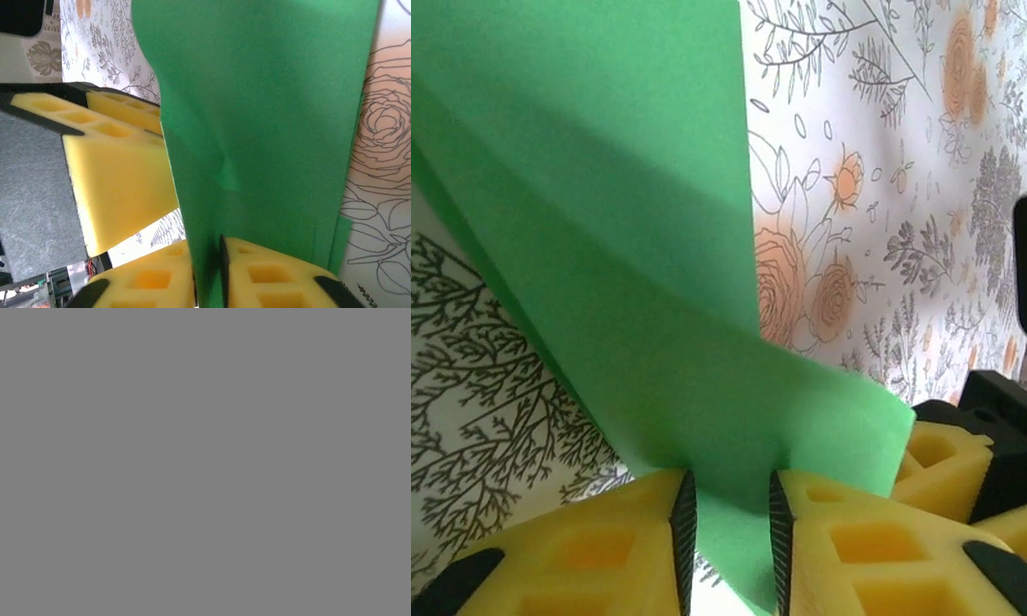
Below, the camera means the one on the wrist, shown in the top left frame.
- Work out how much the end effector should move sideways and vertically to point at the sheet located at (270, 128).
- Right 2.0 cm, up 4.3 cm
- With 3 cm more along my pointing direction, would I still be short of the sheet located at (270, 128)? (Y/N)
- N
